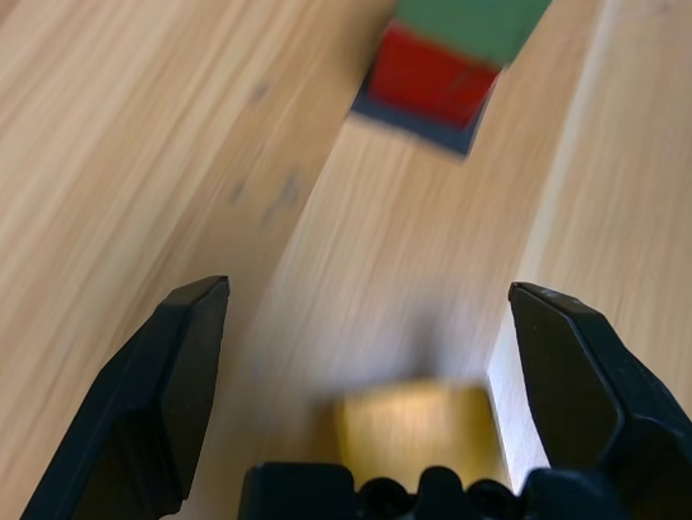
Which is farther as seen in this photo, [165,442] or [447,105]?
[447,105]

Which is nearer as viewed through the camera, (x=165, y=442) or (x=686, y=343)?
(x=165, y=442)

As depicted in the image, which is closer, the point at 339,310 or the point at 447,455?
the point at 447,455

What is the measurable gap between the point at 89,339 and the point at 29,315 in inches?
0.84

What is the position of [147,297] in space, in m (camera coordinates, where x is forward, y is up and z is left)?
(0.164, -0.012, 0.065)

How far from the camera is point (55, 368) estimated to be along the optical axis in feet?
0.508

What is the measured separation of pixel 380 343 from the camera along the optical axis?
16.6cm

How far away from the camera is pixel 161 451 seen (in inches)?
3.10

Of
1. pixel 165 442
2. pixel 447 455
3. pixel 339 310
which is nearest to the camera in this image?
pixel 165 442

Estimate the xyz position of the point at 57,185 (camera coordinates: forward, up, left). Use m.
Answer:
(0.173, 0.026, 0.100)

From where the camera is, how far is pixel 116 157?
17.8 cm

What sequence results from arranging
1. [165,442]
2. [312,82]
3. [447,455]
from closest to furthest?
[165,442] → [447,455] → [312,82]

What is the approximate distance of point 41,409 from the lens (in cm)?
15.1

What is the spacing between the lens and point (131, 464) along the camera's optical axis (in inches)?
2.95

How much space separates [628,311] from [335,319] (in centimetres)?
10.2

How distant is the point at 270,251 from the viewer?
0.172 meters

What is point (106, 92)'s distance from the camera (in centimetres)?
18.6

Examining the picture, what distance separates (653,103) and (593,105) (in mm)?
25

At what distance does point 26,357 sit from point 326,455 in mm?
99

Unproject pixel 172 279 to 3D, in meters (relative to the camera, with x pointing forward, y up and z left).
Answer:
(0.167, -0.007, 0.058)

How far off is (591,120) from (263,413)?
0.542 feet

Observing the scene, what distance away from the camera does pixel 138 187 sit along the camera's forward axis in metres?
0.176
